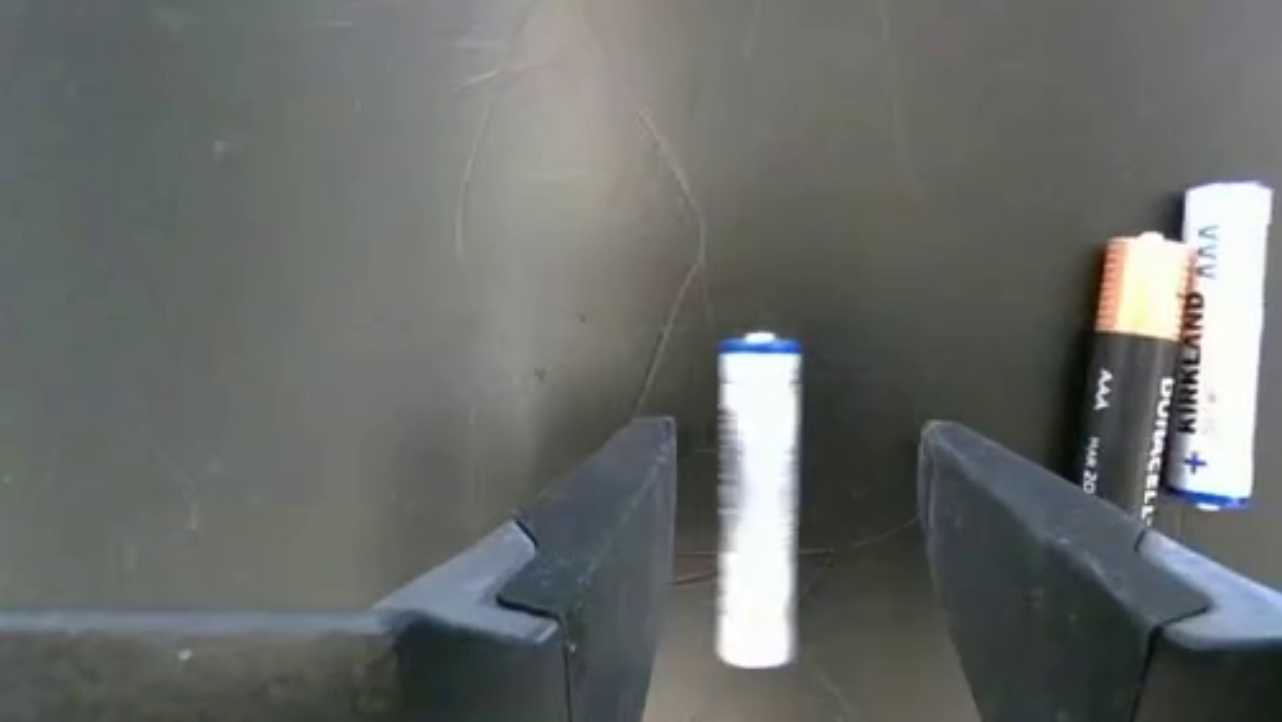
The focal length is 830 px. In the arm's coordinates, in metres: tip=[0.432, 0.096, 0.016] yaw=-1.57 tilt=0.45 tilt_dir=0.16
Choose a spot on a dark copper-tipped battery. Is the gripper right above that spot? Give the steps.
Dark copper-tipped battery: pixel (1133, 349)
Spot straight below the gripper: (800, 462)
Error right in the image ≈ 0.043 m
Error up in the image ≈ 0.015 m
Image right, in the arm's axes = (cos(yaw), sin(yaw)) = (cos(-1.57), sin(-1.57)) = (0.001, -1.000)
Image up, in the arm's axes = (-sin(yaw), cos(yaw)) = (1.000, 0.001)
Move = error right · image right + error up · image up = 0.043 · (0.001, -1.000) + 0.015 · (1.000, 0.001) = (0.015, -0.043) m
Target = tip + move = (0.432, 0.096) + (0.015, -0.043) = (0.447, 0.053) m
Length of the move = √(0.015² + (-0.043)²) = 0.046 m
Lined up (within 0.02 m)? 0.046 ≥ 0.02, so no
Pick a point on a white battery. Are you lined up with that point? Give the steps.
White battery: pixel (759, 359)
Spot straight below the gripper: (800, 462)
Error right in the image ≈ -0.005 m
Error up in the image ≈ 0.013 m
Image right, in the arm's axes = (cos(yaw), sin(yaw)) = (cos(-1.57), sin(-1.57)) = (0.001, -1.000)
Image up, in the arm's axes = (-sin(yaw), cos(yaw)) = (1.000, 0.001)
Move = error right · image right + error up · image up = -0.005 · (0.001, -1.000) + 0.013 · (1.000, 0.001) = (0.013, 0.005) m
Target = tip + move = (0.432, 0.096) + (0.013, 0.005) = (0.445, 0.101) m
Length of the move = √(0.013² + 0.005²) = 0.014 m
Lined up (within 0.02 m)? 0.014 < 0.02, so yes
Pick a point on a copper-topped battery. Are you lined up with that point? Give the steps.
Copper-topped battery: pixel (1151, 260)
Spot straight below the gripper: (800, 462)
Error right in the image ≈ 0.046 m
Error up in the image ≈ 0.026 m
Image right, in the arm's axes = (cos(yaw), sin(yaw)) = (cos(-1.57), sin(-1.57)) = (0.001, -1.000)
Image up, in the arm's axes = (-sin(yaw), cos(yaw)) = (1.000, 0.001)
Move = error right · image right + error up · image up = 0.046 · (0.001, -1.000) + 0.026 · (1.000, 0.001) = (0.026, -0.046) m
Target = tip + move = (0.432, 0.096) + (0.026, -0.046) = (0.458, 0.050) m
Length of the move = √(0.026² + (-0.046)²) = 0.053 m
Lined up (within 0.02 m)? 0.053 ≥ 0.02, so no
